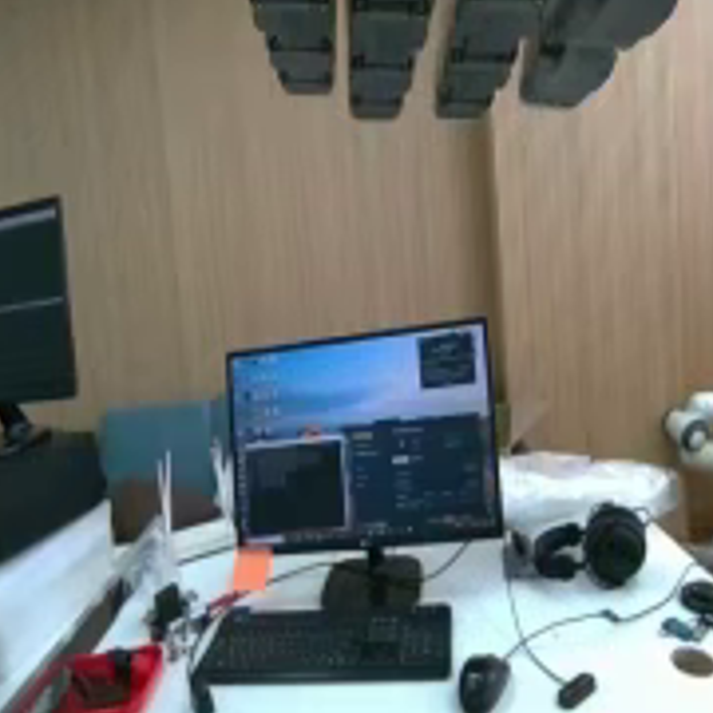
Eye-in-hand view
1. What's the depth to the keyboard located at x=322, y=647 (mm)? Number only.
960
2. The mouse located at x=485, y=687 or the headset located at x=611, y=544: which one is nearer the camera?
mouse
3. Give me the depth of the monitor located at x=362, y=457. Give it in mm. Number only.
1105
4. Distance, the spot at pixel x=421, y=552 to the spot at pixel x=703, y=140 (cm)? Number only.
233.2
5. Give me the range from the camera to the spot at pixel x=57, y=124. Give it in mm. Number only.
2686
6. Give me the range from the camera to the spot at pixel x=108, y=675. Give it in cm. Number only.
97.0
